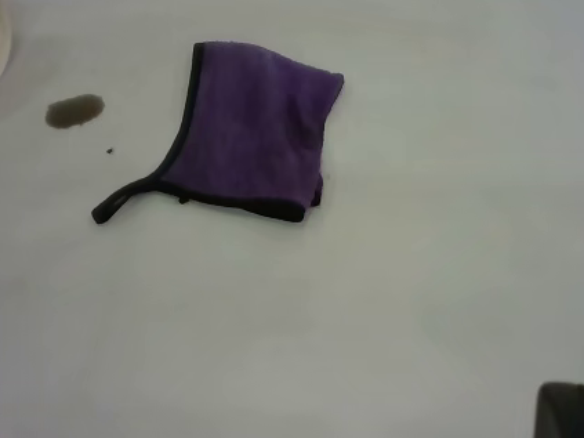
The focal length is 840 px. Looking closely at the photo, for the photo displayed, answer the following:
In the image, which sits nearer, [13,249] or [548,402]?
[548,402]

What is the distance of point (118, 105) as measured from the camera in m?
0.60

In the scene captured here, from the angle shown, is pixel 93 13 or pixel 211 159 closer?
pixel 211 159

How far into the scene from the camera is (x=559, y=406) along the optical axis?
4.44 inches

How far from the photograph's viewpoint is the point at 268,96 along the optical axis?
1.885 ft

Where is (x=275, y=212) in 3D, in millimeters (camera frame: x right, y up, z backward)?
(-11, 4, -540)

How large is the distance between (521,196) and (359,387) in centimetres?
16.5

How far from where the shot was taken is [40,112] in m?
0.60

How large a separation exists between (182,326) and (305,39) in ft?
0.78

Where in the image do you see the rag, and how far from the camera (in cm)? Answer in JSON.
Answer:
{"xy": [256, 127], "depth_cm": 56.7}

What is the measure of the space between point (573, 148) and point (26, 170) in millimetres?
366

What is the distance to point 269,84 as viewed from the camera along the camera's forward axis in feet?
1.89

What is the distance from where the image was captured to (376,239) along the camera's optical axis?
530 mm

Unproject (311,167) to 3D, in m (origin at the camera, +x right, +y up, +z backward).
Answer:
(0.013, 0.034, -0.554)

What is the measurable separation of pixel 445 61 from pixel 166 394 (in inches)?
11.87

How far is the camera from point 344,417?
0.47 metres

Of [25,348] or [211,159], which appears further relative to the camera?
[211,159]

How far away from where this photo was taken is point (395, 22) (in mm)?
619
